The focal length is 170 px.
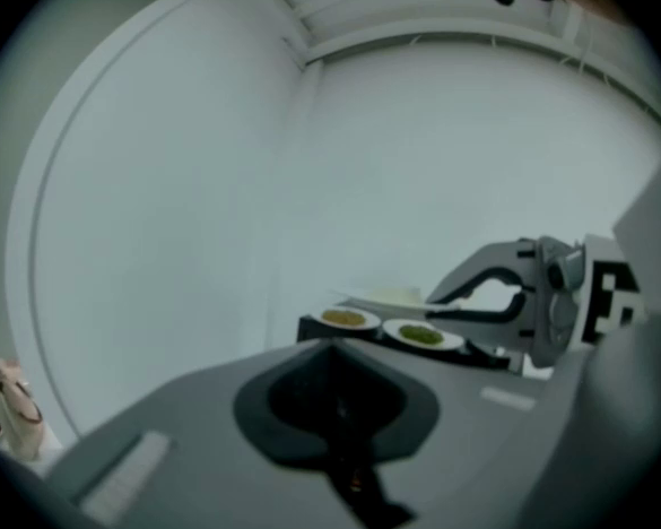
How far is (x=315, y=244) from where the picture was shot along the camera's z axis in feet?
2.367

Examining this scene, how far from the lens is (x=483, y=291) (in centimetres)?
48.1

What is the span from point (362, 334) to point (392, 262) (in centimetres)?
37.5

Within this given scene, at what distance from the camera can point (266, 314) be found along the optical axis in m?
0.765

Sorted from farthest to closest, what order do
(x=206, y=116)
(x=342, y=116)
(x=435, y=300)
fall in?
(x=342, y=116) > (x=206, y=116) > (x=435, y=300)

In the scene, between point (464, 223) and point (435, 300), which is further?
point (464, 223)

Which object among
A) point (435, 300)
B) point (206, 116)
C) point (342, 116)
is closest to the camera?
point (435, 300)

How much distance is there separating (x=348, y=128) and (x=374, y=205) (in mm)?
466

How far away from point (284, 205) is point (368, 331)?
70.8 cm

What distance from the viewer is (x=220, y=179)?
599mm

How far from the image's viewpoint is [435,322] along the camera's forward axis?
13.8 centimetres

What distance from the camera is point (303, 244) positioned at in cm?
74.2

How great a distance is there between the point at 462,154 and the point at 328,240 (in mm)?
686

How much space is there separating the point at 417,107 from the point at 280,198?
0.838 metres

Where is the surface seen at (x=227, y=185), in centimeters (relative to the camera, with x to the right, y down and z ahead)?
(-44.9, -34.0, 63.3)

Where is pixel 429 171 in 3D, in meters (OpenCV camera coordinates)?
(0.400, -0.370, 0.572)

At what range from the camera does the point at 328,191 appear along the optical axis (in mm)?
719

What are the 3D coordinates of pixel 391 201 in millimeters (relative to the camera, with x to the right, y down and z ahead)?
(239, -244, 620)

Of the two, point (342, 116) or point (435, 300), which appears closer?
point (435, 300)

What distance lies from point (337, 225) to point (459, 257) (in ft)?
1.574

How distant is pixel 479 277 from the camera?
118 millimetres

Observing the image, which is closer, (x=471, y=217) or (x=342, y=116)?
(x=471, y=217)

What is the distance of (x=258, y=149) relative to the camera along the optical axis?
724mm
